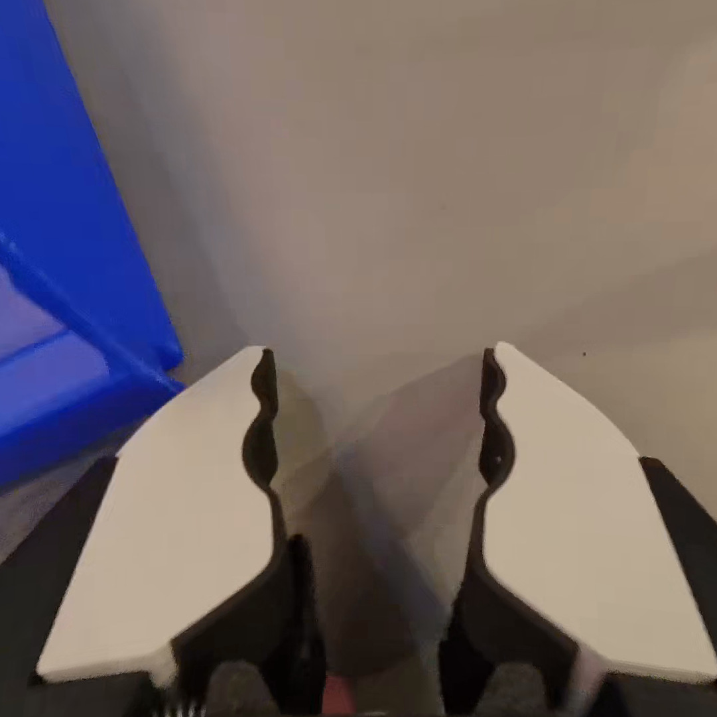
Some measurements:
Which is nearer in depth, the point at column 4, row 91 or the point at column 655, row 131?
point at column 4, row 91

Which is at a greater distance from the camera, the point at column 214, row 458 or the point at column 464, row 255?
point at column 464, row 255

Say whether the point at column 105, row 153 is located less than 9 cm from the camera that shot this. Answer yes or no.
No.

If you measured straight from the point at column 105, row 153 to the point at column 214, row 458 with a ruler, what would you get? Report lengths in centimeters.
13.0

